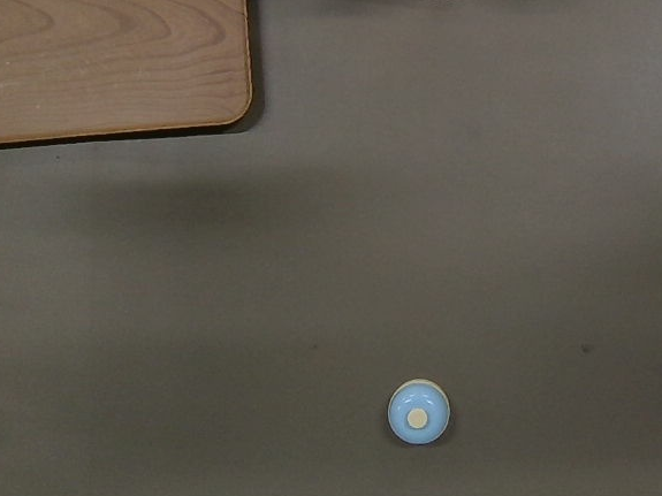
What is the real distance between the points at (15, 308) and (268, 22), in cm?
40.7
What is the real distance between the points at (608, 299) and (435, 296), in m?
0.18
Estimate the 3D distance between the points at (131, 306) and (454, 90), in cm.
41.5
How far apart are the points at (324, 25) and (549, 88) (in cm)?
25.8
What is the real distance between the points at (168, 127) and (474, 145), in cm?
33.0
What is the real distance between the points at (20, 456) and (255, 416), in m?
0.24
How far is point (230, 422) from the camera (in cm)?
83.1
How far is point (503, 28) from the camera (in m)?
0.87
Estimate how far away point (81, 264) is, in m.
0.84
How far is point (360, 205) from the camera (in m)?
0.85
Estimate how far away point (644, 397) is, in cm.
83.8
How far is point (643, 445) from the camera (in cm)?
82.9
